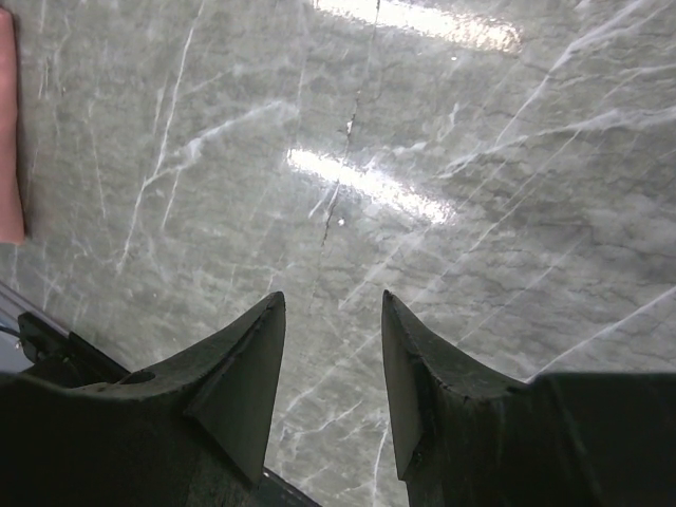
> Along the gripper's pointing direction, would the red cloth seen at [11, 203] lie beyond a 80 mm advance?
Yes.
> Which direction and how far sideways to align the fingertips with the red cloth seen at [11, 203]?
Left 323 mm.
